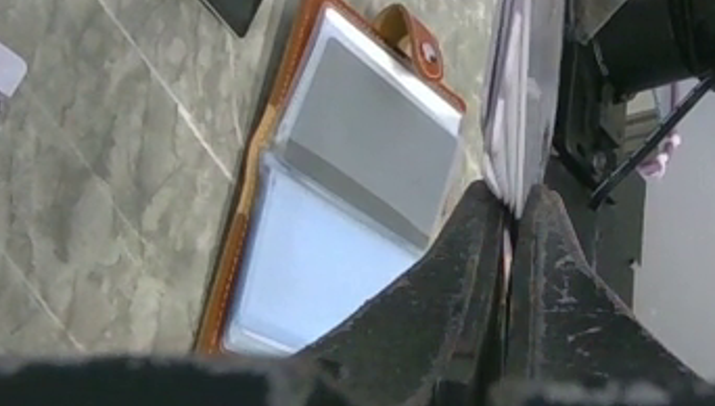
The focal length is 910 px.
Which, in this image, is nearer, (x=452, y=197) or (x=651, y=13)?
(x=452, y=197)

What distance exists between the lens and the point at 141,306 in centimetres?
29.4

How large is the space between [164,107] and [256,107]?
40 mm

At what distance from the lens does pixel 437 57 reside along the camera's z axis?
38.1 cm

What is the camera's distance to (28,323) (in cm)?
26.7

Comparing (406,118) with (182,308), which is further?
(406,118)

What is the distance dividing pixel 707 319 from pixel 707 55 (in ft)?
0.761

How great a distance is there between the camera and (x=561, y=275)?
101 mm

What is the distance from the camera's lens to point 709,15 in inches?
18.91

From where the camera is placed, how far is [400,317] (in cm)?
9.3

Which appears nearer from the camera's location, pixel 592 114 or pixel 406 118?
pixel 406 118

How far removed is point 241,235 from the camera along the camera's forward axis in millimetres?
320

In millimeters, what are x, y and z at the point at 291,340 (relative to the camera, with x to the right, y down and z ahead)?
(-20, 45, 320)

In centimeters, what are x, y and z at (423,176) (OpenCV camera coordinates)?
(2.9, -1.1, 38.7)

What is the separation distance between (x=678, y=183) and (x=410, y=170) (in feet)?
1.130

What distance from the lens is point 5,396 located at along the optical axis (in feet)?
0.123

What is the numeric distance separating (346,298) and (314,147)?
0.056 metres

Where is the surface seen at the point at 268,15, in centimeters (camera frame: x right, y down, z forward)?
(-3.3, -7.2, 35.5)

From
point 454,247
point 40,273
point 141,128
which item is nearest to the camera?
point 454,247

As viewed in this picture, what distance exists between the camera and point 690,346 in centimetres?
60.8

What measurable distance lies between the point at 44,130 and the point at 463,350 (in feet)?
0.728

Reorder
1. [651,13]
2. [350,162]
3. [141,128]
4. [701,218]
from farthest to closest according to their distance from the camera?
[701,218], [651,13], [350,162], [141,128]
